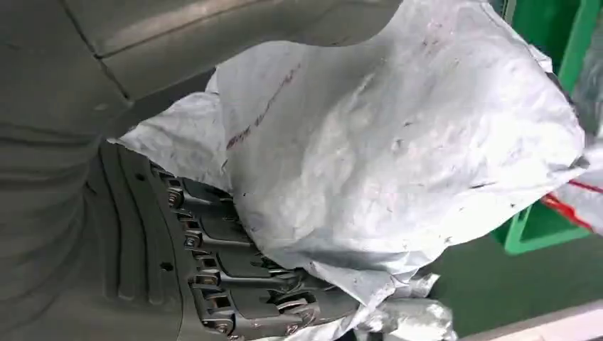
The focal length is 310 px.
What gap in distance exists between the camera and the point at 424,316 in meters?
0.42

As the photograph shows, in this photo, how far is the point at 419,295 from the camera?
0.43 meters

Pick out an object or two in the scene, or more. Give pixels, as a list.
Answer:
- parcel (397, 163)

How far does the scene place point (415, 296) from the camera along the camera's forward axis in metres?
0.42
